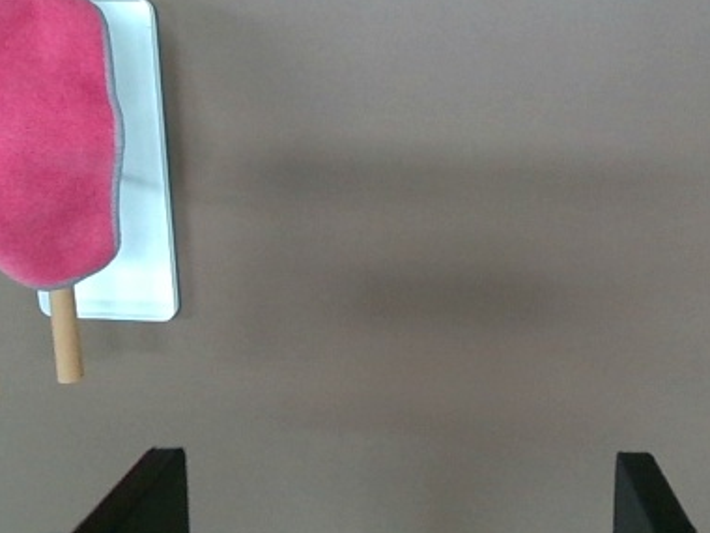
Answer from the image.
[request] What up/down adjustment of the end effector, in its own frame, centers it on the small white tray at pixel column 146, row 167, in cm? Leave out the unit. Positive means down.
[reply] -4.8
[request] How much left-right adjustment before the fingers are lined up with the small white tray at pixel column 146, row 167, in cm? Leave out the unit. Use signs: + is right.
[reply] -21.0
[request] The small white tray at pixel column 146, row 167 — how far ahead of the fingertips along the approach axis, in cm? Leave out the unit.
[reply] 36.3
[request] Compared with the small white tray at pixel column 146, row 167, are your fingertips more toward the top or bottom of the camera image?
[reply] bottom
